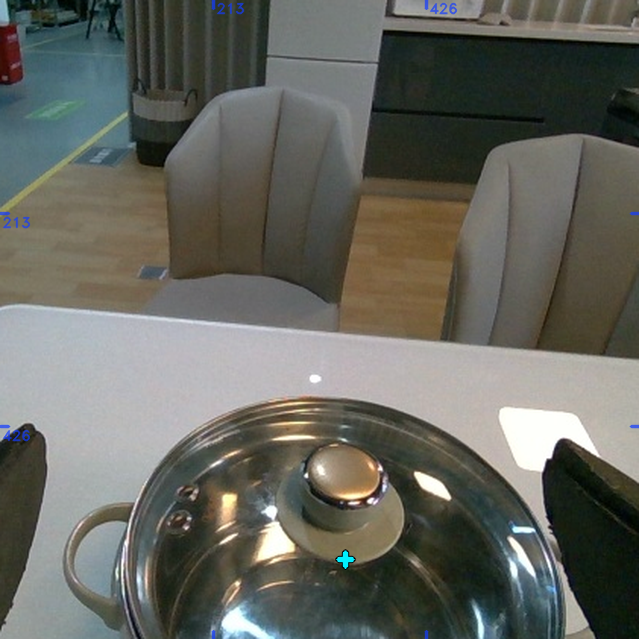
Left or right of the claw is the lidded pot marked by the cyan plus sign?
Right
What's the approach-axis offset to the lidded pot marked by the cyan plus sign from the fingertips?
14.0cm
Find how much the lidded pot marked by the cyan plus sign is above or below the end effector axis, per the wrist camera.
20.2cm down
